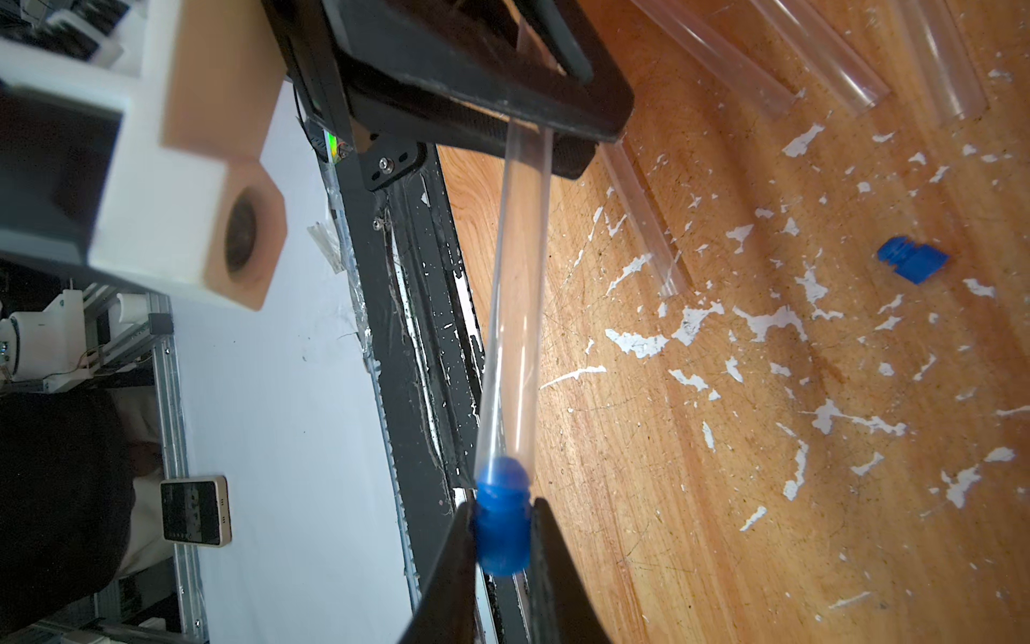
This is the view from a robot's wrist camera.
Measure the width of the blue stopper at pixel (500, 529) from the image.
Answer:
1.3 cm.
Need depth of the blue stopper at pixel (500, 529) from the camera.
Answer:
8.4 cm.
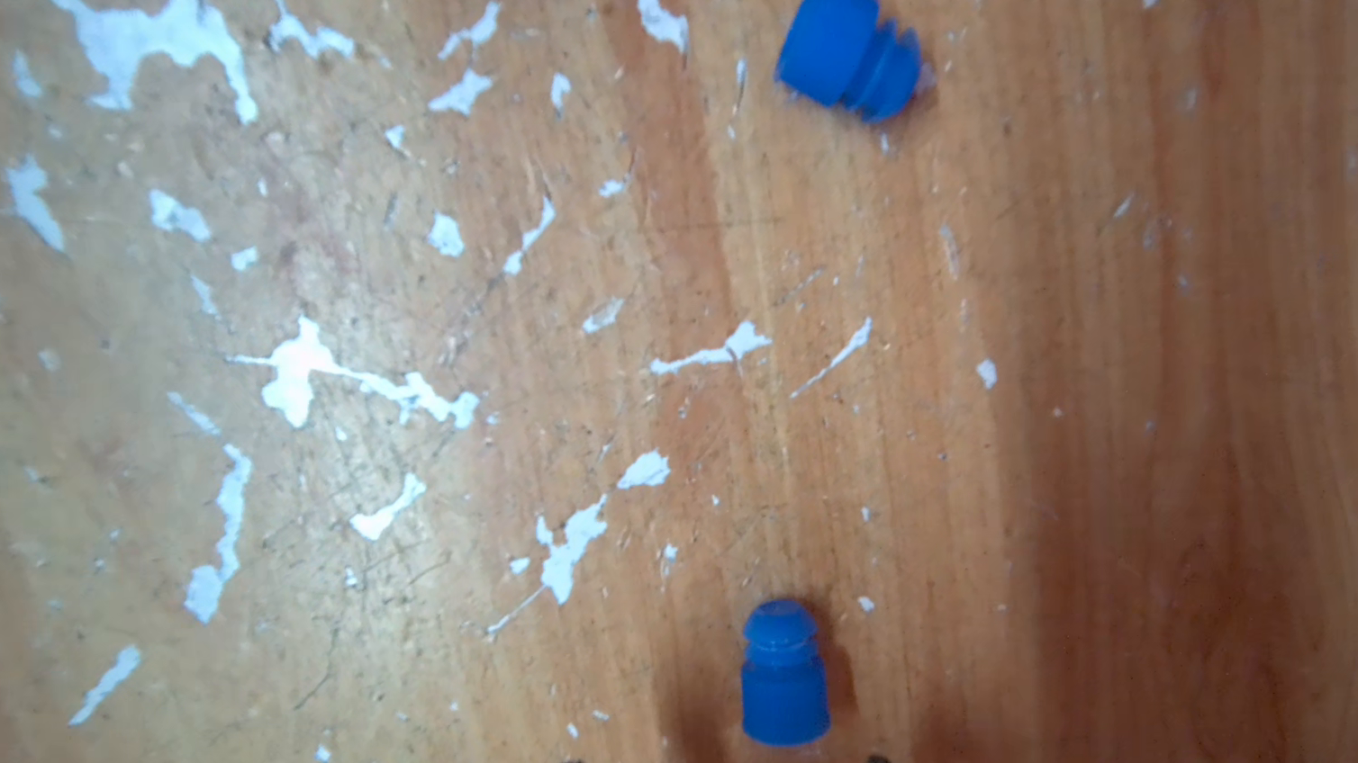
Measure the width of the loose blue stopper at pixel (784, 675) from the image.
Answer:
1.6 cm.
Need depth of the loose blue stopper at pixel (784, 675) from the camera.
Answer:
10.9 cm.
